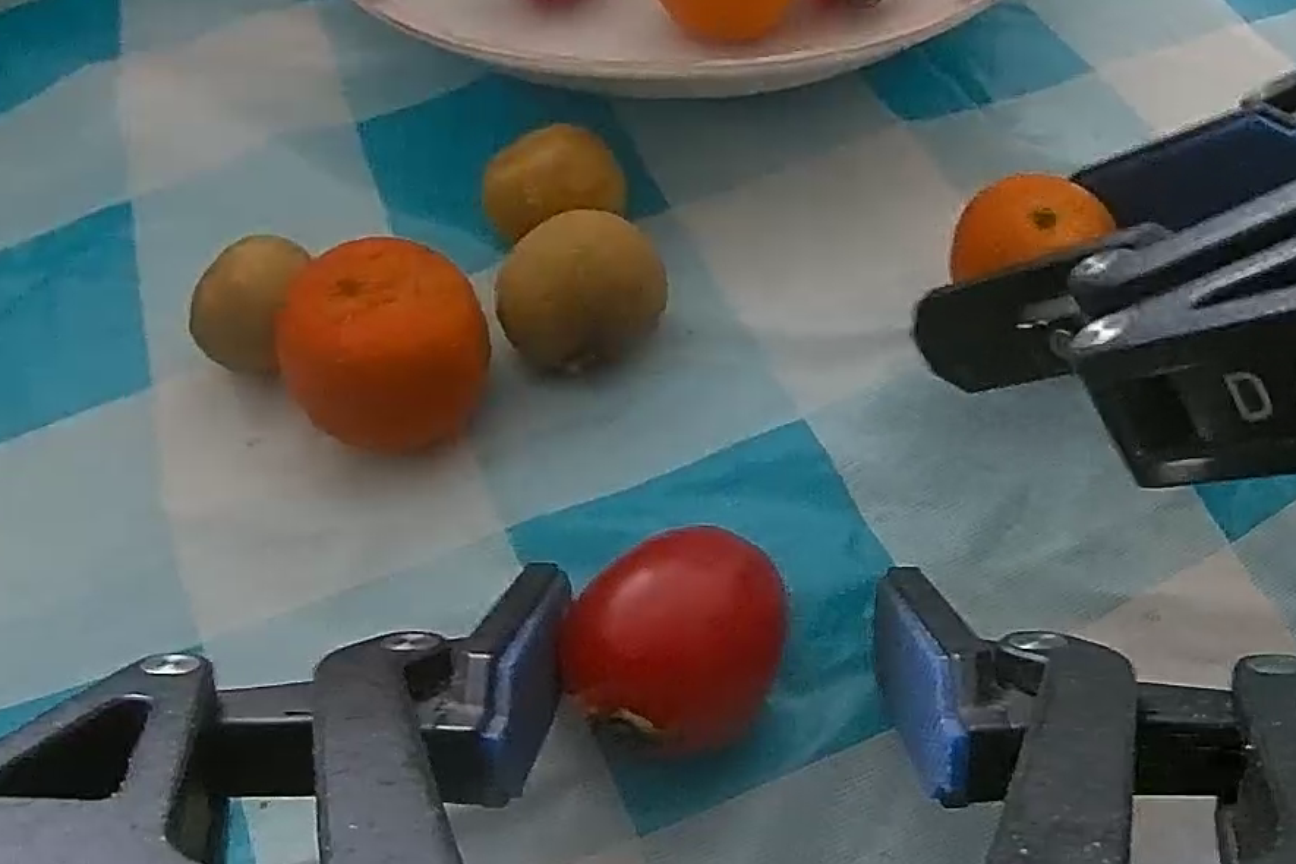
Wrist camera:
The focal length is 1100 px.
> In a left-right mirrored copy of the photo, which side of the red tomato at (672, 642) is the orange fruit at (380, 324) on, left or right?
Right
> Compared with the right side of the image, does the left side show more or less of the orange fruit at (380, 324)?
More
